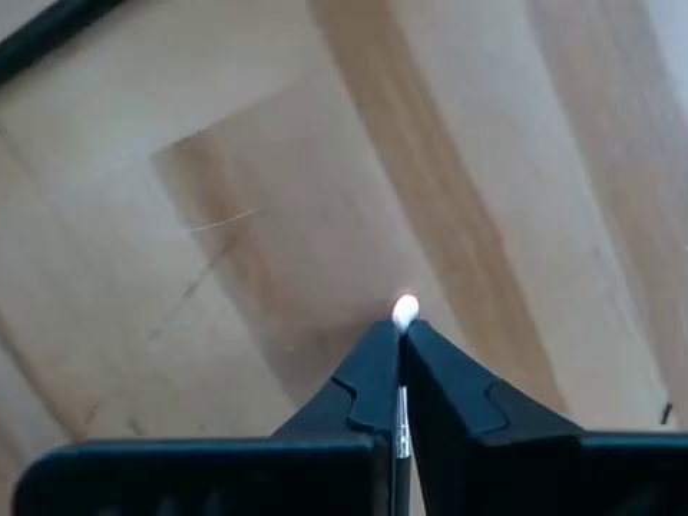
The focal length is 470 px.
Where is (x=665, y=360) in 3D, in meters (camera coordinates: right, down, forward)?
(0.068, 0.022, 0.095)

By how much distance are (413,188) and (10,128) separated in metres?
0.065

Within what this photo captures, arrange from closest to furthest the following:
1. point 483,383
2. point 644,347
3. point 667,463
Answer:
point 667,463, point 483,383, point 644,347

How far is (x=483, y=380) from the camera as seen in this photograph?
0.073m

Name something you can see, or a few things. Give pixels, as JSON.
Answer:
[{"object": "silvery stretch", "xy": [402, 420]}]

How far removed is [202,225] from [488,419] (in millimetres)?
54

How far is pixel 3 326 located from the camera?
0.264 ft

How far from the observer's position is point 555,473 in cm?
3.9

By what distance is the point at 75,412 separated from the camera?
85 millimetres

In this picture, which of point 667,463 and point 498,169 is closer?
point 667,463

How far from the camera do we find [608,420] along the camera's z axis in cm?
9.7

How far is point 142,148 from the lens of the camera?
7.6 centimetres

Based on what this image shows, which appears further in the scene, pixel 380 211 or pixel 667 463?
pixel 380 211

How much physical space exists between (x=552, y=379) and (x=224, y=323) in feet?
0.218

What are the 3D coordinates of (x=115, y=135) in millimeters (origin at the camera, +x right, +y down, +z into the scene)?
(-37, -20, 75)

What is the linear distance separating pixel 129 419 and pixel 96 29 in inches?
2.62

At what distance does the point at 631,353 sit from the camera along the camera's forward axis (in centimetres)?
9.4

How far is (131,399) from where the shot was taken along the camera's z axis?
86 millimetres
